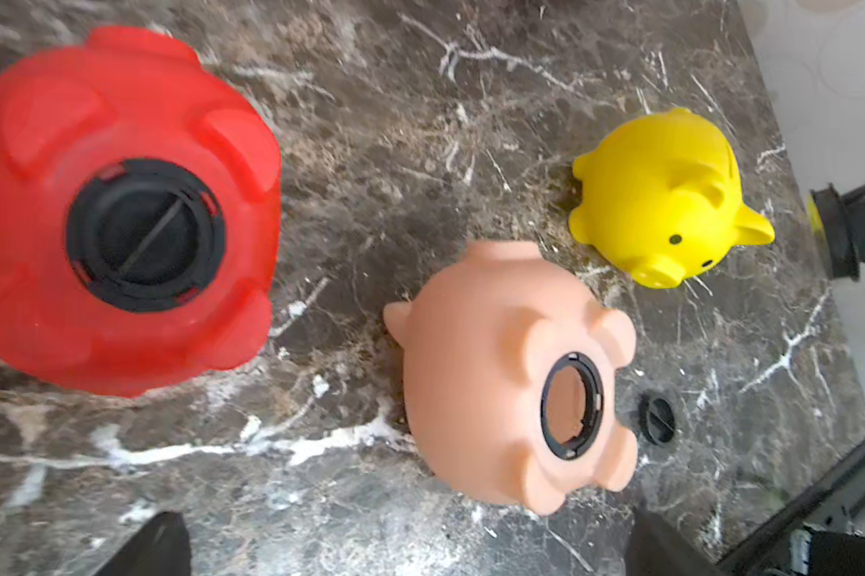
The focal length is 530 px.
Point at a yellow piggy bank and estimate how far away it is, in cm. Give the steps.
Position in the image: (660, 214)
Edge pixels: (619, 126), (694, 275)
Size in the image = √((694 - 619)² + (275 - 126)²) = 167 px
Physical size ≈ 11.0 cm
Depth = focal length × physical size / size in the image = 530 × 11.0 / 167 = 34.9 cm
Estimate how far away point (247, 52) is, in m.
0.297
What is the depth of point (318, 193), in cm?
29.9
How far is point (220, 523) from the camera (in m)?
0.235
